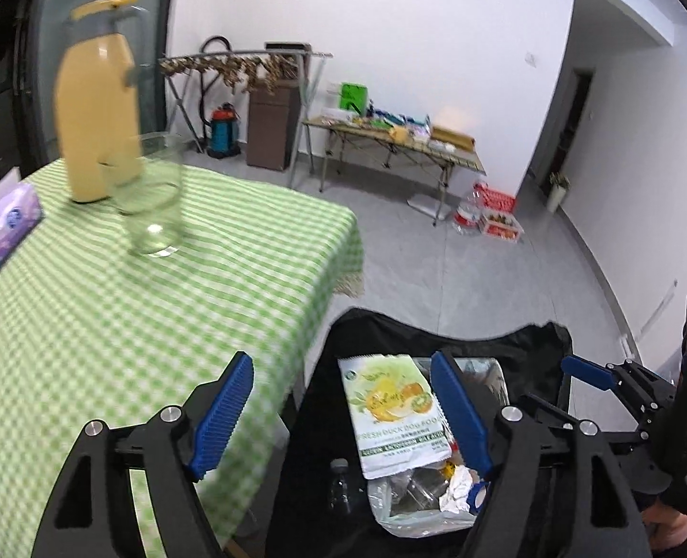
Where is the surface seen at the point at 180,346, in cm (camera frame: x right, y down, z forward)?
(-11.7, 4.9, 18.4)

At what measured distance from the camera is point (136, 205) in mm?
206

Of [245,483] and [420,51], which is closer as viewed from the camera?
[245,483]

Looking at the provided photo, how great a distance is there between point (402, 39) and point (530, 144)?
1.18m

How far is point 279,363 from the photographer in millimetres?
201

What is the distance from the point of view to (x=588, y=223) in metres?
2.10

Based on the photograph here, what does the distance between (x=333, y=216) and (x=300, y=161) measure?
7.203 feet

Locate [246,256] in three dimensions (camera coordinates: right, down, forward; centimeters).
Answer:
(-9.1, -2.2, 26.6)

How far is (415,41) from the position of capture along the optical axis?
4.880 feet

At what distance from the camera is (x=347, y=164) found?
2254 mm

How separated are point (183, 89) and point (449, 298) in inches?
103.58

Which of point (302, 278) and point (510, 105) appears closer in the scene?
point (302, 278)

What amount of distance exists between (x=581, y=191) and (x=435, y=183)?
1842 millimetres

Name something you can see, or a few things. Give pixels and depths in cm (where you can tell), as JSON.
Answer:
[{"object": "table", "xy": [200, 292], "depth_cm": 22.5}, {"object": "glass", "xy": [150, 197]}]

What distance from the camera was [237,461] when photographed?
0.15 meters

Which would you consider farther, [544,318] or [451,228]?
[451,228]

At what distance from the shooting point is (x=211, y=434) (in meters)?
0.07

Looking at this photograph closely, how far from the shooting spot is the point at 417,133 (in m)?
1.69
